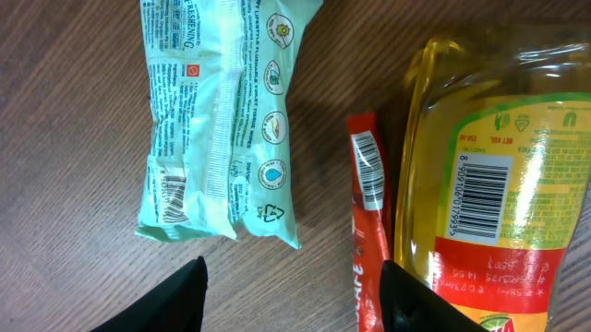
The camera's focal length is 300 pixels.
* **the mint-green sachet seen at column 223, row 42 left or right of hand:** left
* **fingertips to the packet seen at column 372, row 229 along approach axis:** 4.0 centimetres
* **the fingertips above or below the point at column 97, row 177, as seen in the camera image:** below
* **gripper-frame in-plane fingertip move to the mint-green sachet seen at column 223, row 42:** 2.8 centimetres to the left, 6.6 centimetres up
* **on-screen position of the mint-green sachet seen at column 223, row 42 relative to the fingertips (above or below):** above
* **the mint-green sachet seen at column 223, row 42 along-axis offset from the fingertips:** 5.8 centimetres
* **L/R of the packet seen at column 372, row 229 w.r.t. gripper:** right
